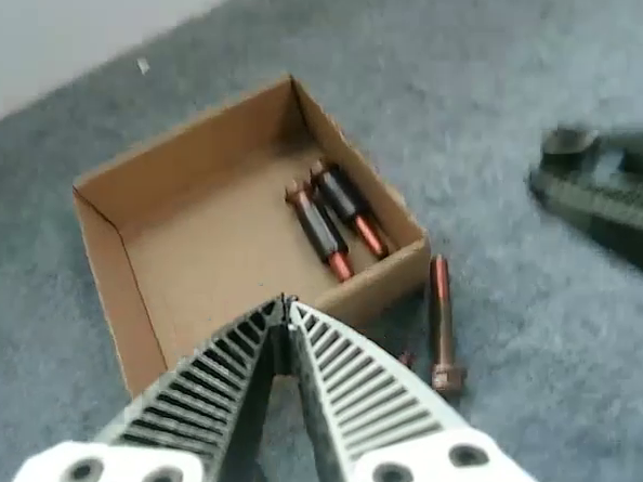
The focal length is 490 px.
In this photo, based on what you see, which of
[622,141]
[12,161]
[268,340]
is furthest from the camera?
[12,161]

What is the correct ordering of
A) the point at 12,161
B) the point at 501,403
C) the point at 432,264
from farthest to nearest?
the point at 12,161, the point at 432,264, the point at 501,403

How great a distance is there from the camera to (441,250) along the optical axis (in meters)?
0.28

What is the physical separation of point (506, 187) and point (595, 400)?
0.12 metres

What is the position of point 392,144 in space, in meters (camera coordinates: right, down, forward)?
(0.047, -0.064, 0.323)

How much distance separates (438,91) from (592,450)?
0.23 metres

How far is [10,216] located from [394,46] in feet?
1.03

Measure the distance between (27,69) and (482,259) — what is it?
38.8cm

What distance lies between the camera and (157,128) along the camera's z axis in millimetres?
374

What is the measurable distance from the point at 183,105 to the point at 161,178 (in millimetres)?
96

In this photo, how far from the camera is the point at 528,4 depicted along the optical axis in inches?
14.41

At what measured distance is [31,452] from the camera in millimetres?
268

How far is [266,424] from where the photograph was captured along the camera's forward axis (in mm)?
251

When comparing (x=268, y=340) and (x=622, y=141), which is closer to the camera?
(x=268, y=340)

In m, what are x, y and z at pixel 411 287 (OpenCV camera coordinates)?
(0.048, 0.025, 0.261)

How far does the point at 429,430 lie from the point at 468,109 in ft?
0.92

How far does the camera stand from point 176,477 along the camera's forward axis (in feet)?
0.24

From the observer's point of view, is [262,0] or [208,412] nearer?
[208,412]

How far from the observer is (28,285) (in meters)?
0.32

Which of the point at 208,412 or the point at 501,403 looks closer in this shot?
the point at 208,412

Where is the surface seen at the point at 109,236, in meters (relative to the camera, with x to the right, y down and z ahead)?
(-0.132, -0.003, 0.305)

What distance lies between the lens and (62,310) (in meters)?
0.31

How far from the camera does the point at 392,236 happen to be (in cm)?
27.5
